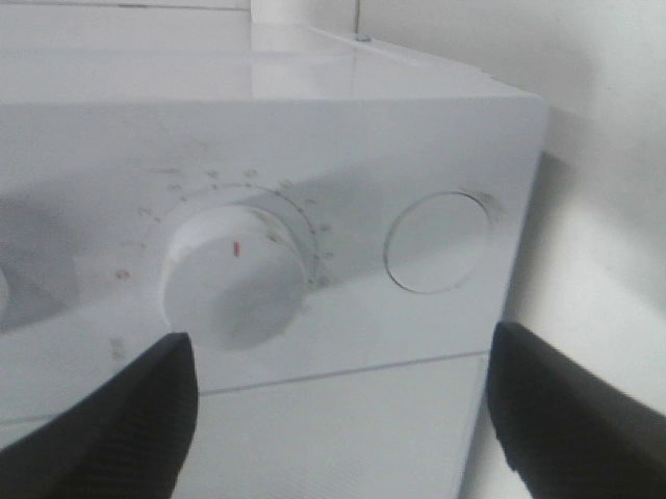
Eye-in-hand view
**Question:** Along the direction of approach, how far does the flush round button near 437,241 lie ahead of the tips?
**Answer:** Something like 4.3 cm.

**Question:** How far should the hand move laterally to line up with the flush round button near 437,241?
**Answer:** Close to 3.2 cm right.

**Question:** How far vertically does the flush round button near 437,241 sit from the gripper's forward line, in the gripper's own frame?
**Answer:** Move 1.3 cm up.

